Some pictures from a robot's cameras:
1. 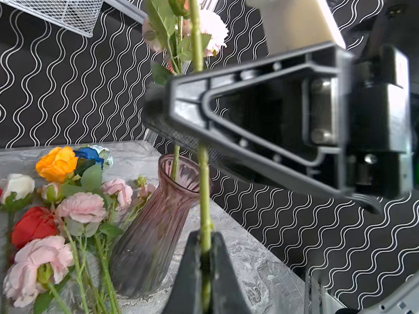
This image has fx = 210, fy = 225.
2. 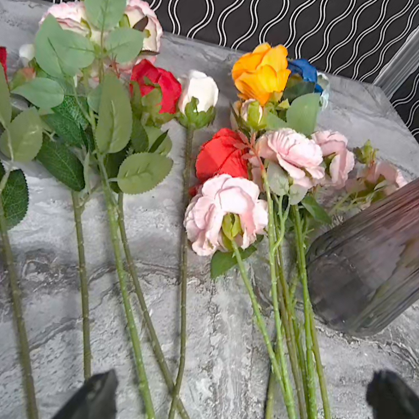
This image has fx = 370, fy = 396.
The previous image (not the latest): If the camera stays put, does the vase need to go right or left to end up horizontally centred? right
